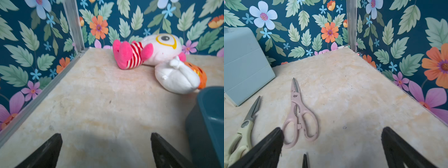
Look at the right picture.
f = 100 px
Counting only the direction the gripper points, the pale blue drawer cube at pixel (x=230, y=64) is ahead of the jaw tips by 177 millimetres.
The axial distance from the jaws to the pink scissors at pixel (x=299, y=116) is 114 millimetres.
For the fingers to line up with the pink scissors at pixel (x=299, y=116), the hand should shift 71 millimetres to the left.
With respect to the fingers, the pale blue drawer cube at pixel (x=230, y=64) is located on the left.
